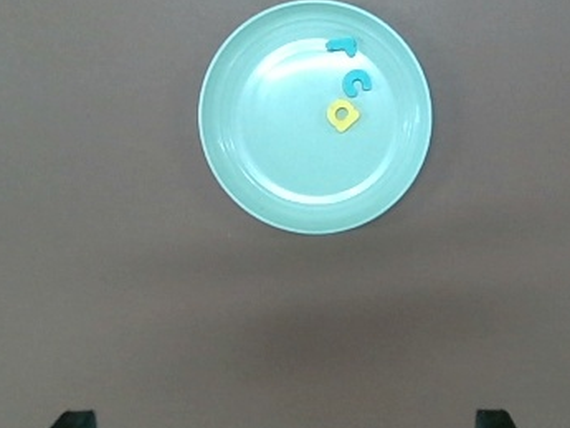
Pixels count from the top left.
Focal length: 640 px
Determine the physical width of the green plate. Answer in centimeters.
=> 19.8
